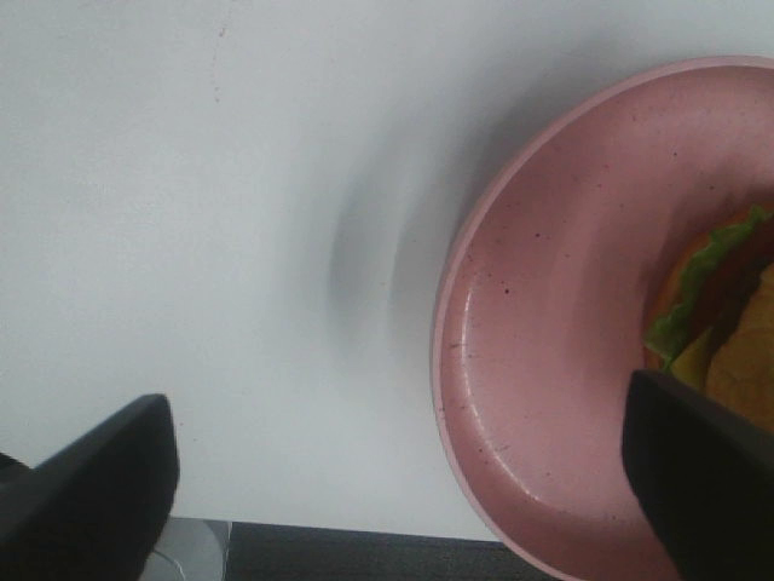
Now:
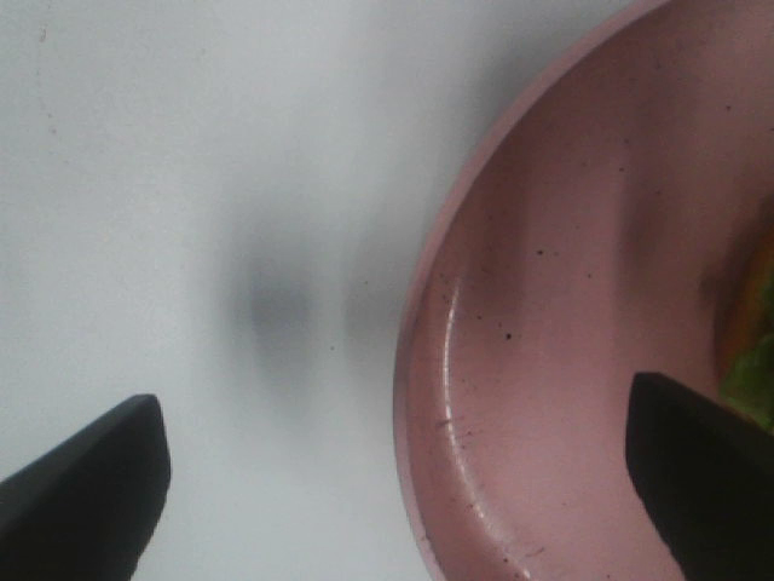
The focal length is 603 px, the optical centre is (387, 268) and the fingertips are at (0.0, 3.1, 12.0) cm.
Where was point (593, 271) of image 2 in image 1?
[570, 253]
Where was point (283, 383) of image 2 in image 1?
[344, 306]
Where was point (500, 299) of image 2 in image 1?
[505, 264]
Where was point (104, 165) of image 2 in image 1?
[248, 130]
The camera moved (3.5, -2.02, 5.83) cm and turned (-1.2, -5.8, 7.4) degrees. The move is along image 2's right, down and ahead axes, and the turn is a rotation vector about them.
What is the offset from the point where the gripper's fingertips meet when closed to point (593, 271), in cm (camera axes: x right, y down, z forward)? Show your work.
In image 1: (570, 253)
Lens distortion: small
Without the rotation = (570, 253) rotated by (1.2, 5.8, -7.4) degrees = (635, 211)
Disparity in y = 211 - 271 = -60 px
Pixels from centre = 211 - 268 = -57 px
Depth = (focal length × move down - pixels from centre × move ahead) / disparity = (603 × (-2.02) - (-57) × 5.83) / (-60) = (-1218.06 - (-332.31)) / (-60) = -885.75 / (-60) = 14.8 cm
Right of the camera = (x - centre x) × depth / focal length = (593 - 387) × 14.8 / 603 = 5.1 cm
Down from the camera = (y - centre y) × depth / focal length = (271 - 268) × 14.8 / 603 = 0.1 cm
Offset = (right, down, depth) - fingertips = (5.1, 0.1, 14.8) - (0.0, 3.1, 12.0) = (5.1, -3.0, 2.8) cm
If I closed now, would that point be between the fingertips? no
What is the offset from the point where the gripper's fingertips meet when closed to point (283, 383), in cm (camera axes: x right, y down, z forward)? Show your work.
In image 1: (344, 306)
Lens distortion: small
Without the rotation = (344, 306) rotated by (1.2, 5.8, -7.4) degrees = (409, 295)
Disparity in x = 409 - 283 = 126 px
Pixels from centre = 409 - 387 = 22 px
Depth = (focal length × move right - pixels from centre × move ahead) / disparity = (603 × 3.5 - 22 × 5.83) / 126 = (2110.5 - 128.26) / 126 = 1982.24 / 126 = 15.7 cm
Right of the camera = (x - centre x) × depth / focal length = (283 - 387) × 15.7 / 603 = -2.7 cm
Down from the camera = (y - centre y) × depth / focal length = (383 - 268) × 15.7 / 603 = 3.0 cm
Offset = (right, down, depth) - fingertips = (-2.7, 3.0, 15.7) - (0.0, 3.1, 12.0) = (-2.7, -0.1, 3.7) cm
If I closed now, would that point be between the fingertips? no
